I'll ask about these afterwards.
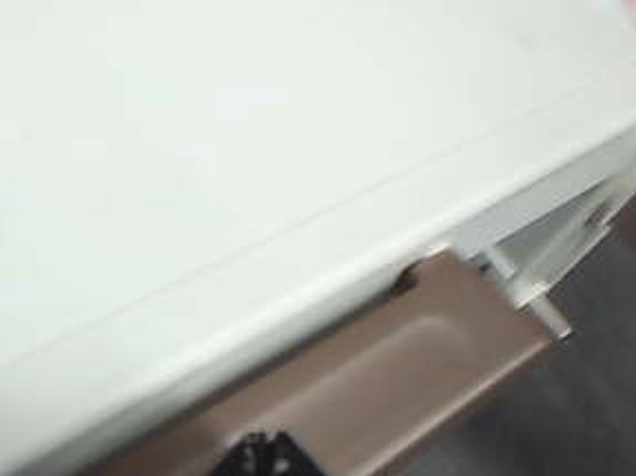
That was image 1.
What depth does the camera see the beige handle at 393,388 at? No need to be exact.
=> 17 cm
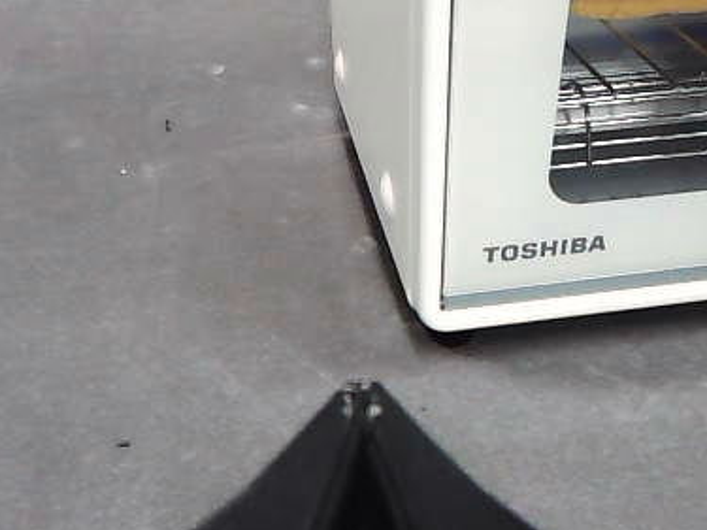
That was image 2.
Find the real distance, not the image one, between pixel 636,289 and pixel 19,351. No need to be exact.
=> 22 cm
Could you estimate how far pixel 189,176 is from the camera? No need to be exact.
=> 42 cm
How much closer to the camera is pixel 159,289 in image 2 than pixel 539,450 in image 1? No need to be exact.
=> 7 cm
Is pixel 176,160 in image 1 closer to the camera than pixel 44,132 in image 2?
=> yes
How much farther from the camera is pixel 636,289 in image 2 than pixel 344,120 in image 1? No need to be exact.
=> 10 cm
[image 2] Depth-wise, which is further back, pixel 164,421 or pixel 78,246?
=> pixel 78,246
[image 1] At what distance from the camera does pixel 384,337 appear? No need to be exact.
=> 17 cm
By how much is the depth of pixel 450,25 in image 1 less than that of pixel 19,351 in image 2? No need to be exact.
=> 10 cm
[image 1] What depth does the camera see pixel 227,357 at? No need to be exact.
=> 15 cm
